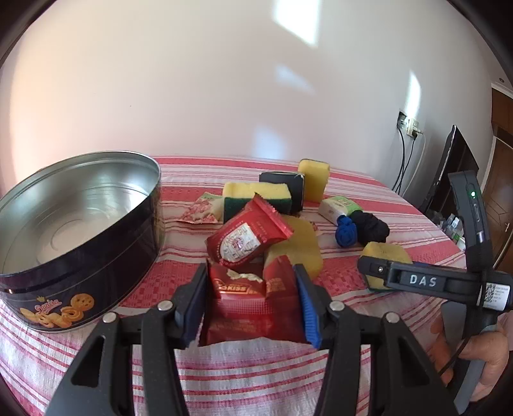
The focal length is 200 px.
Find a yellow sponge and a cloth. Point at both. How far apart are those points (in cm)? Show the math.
Yellow sponge: at (316, 172), depth ≈ 29.7 cm
Cloth: at (260, 376), depth ≈ 9.7 cm
Difference in the image plane ≈ 19.8 cm
Depth difference = 29.7 - 9.7 = 20.0 cm
Straight-line distance = √(difference in the image plane² + depth difference²) = √(19.8² + 20.0²) = 28.1 cm
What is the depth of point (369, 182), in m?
0.509
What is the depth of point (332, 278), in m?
0.179
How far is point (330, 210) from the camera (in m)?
0.266
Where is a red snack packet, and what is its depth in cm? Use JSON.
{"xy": [257, 227], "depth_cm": 15.4}
